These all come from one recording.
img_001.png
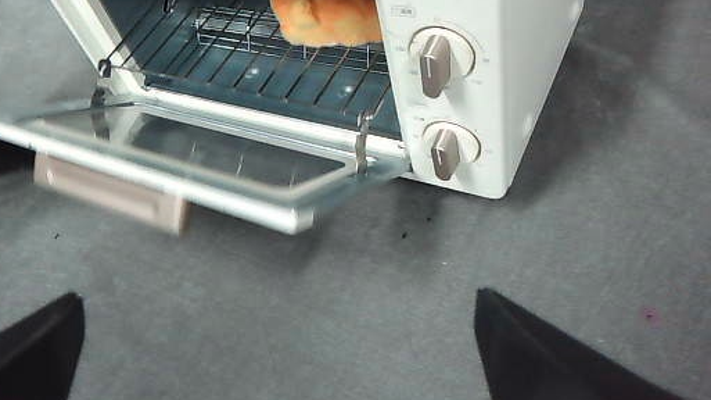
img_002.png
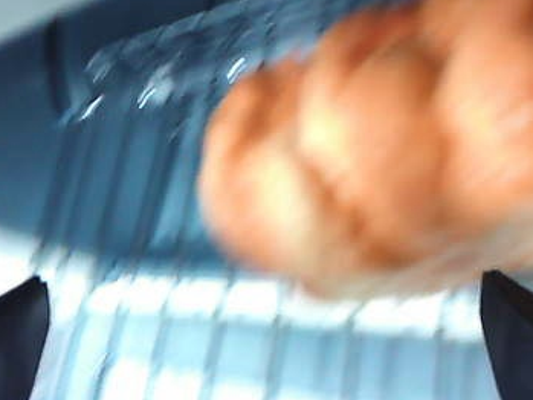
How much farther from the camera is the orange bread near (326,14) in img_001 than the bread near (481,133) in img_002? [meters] 0.296
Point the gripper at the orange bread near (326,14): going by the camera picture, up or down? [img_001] up
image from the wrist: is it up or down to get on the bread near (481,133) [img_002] up
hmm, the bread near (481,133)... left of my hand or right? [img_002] right
